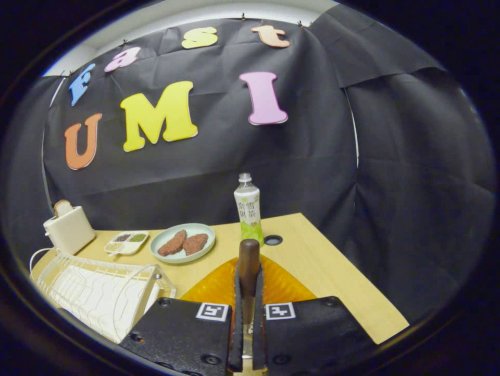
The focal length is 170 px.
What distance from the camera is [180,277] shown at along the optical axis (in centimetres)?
29.8

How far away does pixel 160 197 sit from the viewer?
24.03 inches

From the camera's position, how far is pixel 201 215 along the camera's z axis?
25.46 inches

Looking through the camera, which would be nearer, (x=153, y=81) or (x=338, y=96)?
(x=153, y=81)

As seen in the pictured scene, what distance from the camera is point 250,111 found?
1.900 feet

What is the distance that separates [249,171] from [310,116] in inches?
14.54

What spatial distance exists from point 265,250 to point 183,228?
28.3cm

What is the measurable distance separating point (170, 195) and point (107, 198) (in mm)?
357

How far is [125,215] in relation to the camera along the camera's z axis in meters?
0.602

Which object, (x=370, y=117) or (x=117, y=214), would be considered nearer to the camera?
(x=370, y=117)

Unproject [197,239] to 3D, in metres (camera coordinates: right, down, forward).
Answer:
(-0.146, 0.163, 0.431)

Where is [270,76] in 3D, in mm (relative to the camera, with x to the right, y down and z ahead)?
(85, -533, 544)

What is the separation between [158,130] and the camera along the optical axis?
55.5cm

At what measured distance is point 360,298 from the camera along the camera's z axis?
173mm

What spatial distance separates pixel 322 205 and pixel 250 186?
465mm

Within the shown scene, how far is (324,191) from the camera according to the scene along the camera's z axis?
674mm
